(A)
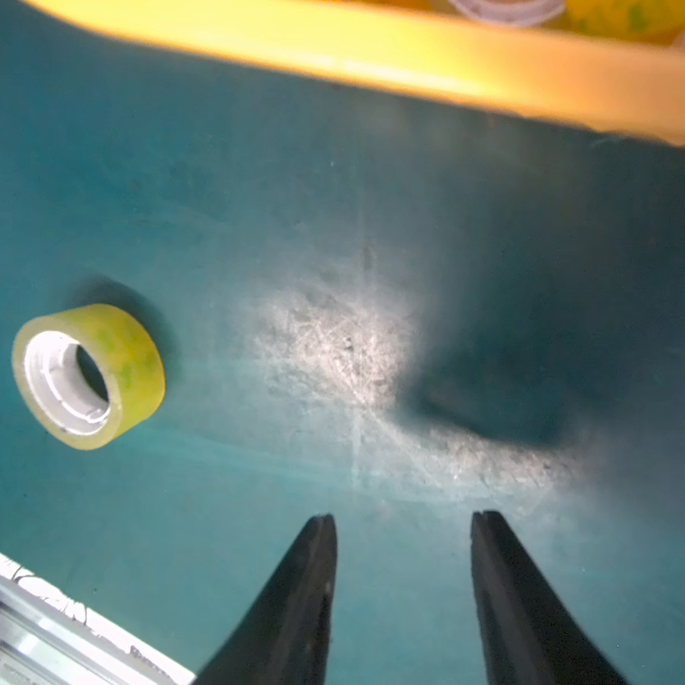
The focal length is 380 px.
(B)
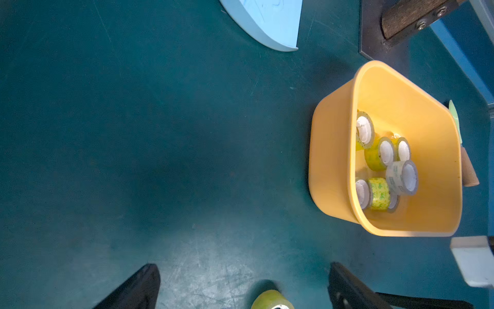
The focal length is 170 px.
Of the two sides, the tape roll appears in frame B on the right.
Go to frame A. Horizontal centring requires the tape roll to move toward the right.
